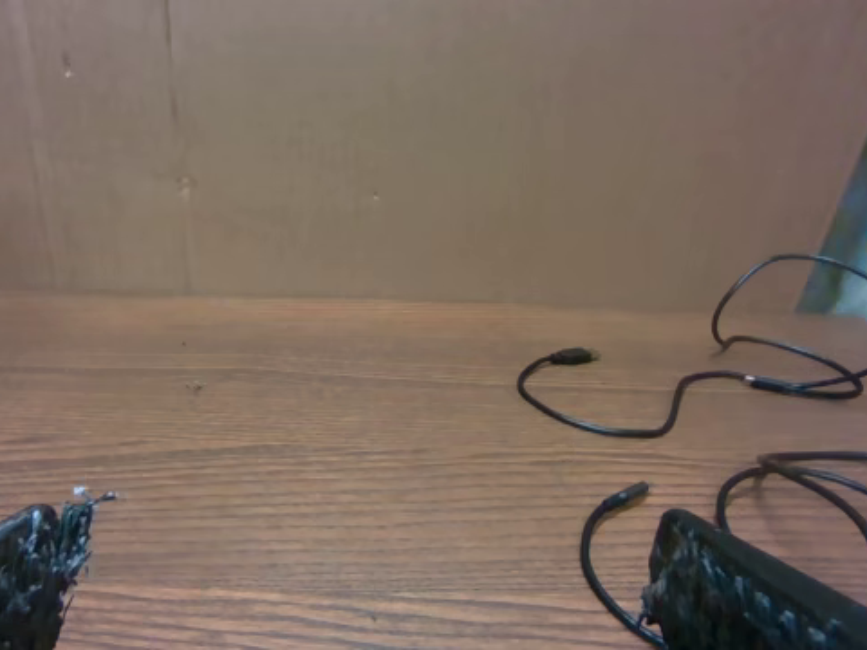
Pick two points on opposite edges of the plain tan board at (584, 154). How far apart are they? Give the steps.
Actual size: about 65.2 cm
Edges: (186, 154), (857, 154)
Size in the image = 857 - 186 = 671 px
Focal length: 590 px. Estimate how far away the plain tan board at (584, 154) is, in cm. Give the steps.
Depth = focal length * actual size / size in the image = 590 * 65.2 / 671 = 57.3 cm
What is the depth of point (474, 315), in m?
0.606
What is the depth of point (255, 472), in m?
0.380
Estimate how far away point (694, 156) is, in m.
0.567
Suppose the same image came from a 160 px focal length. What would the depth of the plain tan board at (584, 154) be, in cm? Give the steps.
Depth = focal length * actual size / size in the image = 160 * 65.2 / 671 = 15.5 cm
